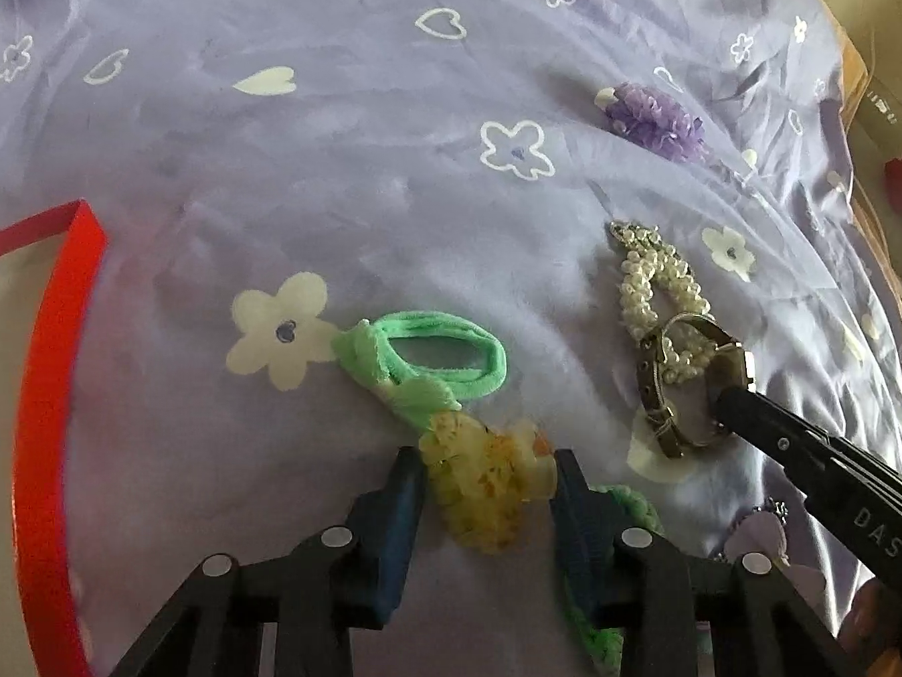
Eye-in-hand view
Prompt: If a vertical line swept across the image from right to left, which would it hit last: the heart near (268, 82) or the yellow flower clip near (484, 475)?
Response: The heart

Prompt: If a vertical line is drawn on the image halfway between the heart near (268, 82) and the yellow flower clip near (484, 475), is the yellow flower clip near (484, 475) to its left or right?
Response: Right

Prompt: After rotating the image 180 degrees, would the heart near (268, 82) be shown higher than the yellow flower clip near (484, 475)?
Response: No

